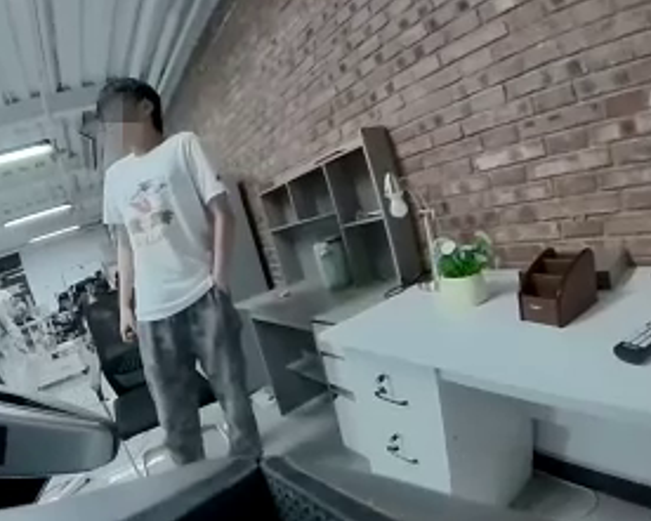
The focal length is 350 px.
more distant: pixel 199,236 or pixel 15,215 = Pixel 15,215
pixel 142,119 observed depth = 108.2 centimetres
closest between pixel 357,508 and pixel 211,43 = Pixel 357,508
